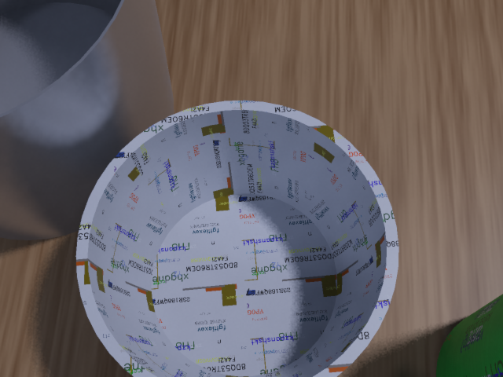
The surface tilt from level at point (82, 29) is 0°.
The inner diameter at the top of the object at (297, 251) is 12.6 cm.
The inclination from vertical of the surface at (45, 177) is 2°.
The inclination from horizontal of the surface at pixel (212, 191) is 72°.
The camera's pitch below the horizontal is 68°.
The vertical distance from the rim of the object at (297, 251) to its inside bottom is 6.9 cm.
